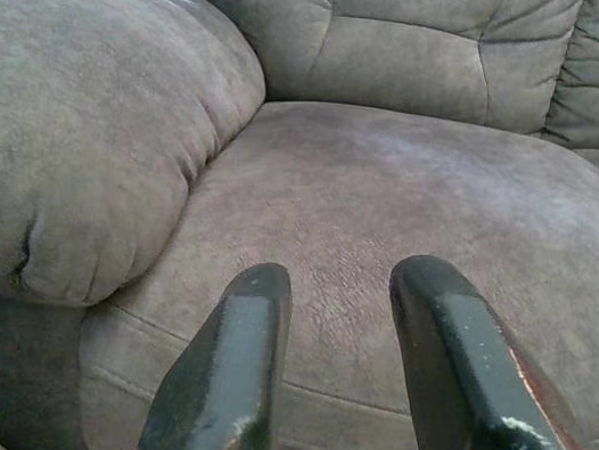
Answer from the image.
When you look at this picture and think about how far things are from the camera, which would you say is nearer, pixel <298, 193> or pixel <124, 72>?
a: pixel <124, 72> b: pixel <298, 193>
a
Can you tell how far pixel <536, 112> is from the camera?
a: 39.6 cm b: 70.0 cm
b
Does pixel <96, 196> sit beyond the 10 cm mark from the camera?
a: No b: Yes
b
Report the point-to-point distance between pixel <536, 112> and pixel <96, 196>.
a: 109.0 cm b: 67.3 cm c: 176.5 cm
b
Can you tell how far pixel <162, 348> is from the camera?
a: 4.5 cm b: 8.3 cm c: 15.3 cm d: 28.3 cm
d
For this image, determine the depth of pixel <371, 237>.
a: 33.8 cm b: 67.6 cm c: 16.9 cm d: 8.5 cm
a
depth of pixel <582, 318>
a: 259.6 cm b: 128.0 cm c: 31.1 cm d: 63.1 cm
c
